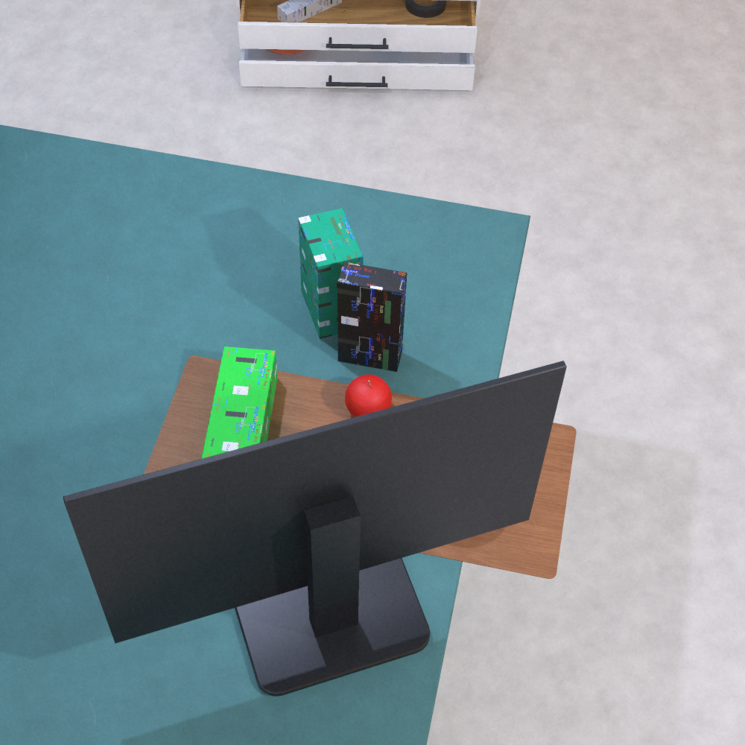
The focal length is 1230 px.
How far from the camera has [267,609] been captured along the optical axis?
4.987ft

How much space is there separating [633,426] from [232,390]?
1.205 metres

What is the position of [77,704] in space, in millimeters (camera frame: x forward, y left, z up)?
(1455, 349, -394)

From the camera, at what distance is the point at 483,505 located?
4.687 feet

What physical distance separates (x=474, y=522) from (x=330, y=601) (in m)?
0.194

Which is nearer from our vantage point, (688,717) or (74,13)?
(688,717)

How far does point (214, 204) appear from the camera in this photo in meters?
1.941

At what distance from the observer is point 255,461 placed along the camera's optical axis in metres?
1.193

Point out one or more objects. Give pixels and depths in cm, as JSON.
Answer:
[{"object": "monitor", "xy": [319, 527], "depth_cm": 128.4}]

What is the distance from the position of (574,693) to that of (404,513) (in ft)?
3.349

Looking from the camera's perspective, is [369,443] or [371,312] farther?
[371,312]

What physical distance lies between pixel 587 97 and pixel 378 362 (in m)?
1.715

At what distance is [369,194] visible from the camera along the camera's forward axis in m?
1.960

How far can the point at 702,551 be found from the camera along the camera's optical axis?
2423 millimetres

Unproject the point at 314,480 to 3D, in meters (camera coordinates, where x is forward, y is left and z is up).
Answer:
(1.259, 0.059, -0.111)

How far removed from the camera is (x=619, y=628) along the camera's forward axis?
7.621ft

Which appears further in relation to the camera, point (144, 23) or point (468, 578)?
point (144, 23)

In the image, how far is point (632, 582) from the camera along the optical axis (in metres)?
2.381
